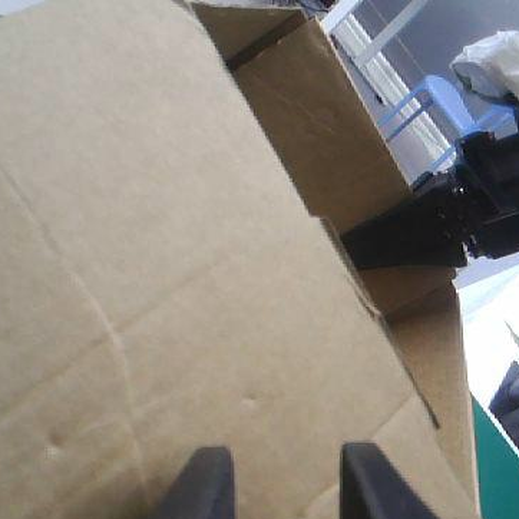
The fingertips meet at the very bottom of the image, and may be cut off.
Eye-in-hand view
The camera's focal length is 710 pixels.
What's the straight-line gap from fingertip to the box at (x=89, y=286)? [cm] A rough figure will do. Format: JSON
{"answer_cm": 5}
